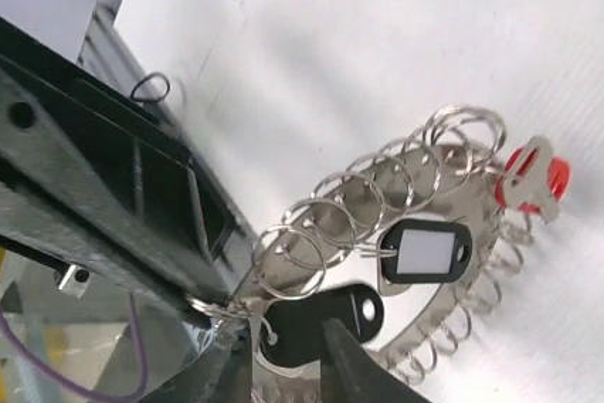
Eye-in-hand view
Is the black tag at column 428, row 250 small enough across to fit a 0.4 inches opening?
No.
